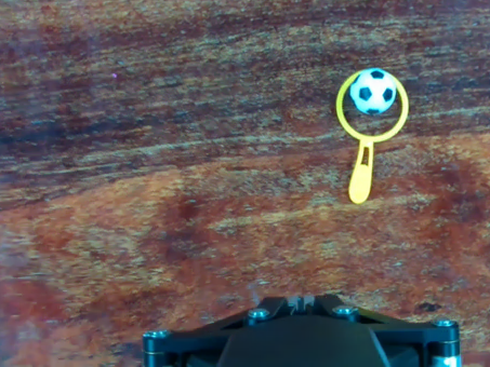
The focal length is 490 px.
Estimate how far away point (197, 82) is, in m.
0.392
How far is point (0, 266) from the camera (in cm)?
37.6
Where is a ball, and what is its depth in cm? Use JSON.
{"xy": [373, 86], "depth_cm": 36.6}
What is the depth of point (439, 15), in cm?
40.4
